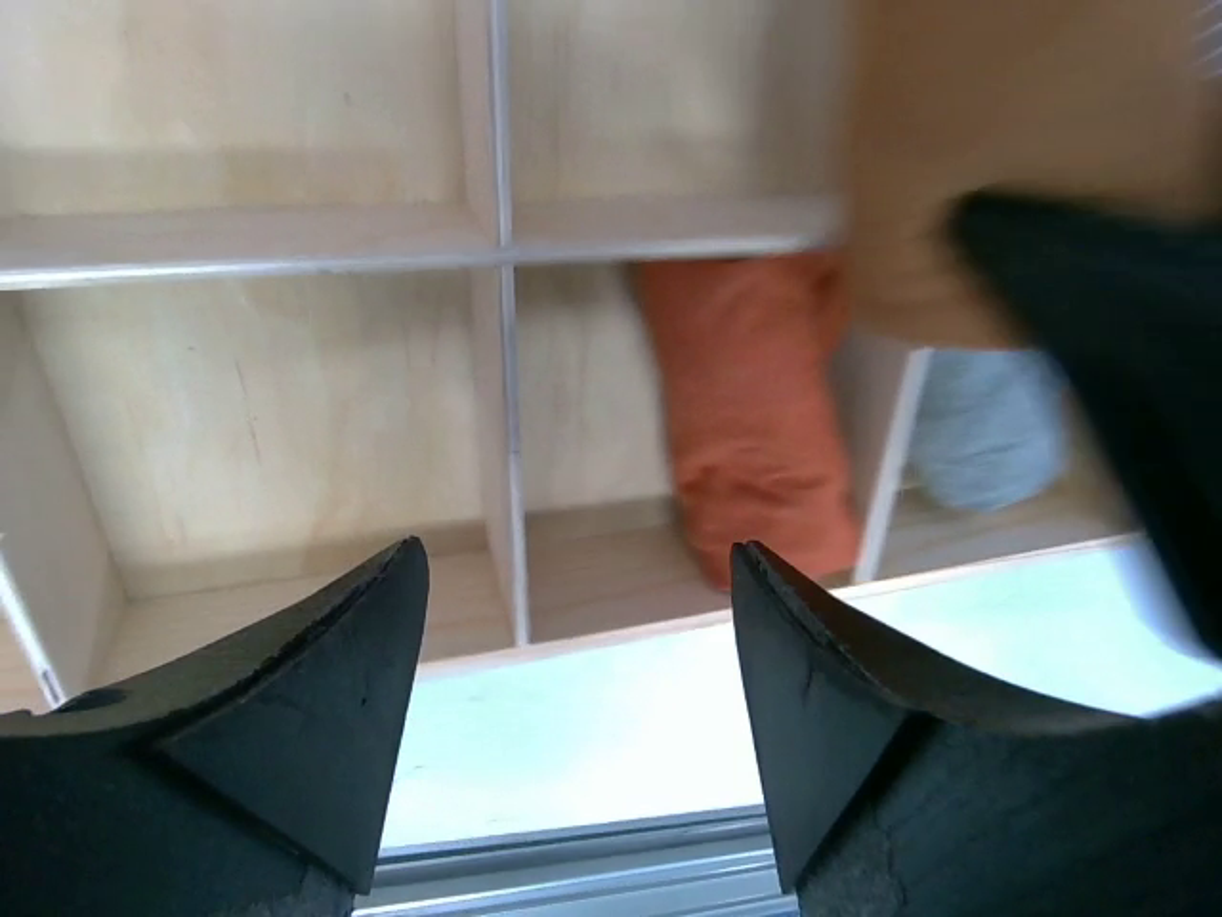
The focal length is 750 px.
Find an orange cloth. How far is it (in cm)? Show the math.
Pixel: (745, 333)
Opposite edges: (667, 427), (833, 409)
Apparent size = sqrt((833 - 667)^2 + (427 - 409)^2) = 167 px
Physical size ≈ 4.8 cm
Depth = focal length * physical size / apparent size = 750 * 4.8 / 167 = 21.6 cm
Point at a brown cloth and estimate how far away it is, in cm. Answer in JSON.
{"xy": [1075, 100], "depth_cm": 10.2}
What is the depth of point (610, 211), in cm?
19.0
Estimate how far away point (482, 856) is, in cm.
33.0
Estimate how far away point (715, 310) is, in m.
0.195
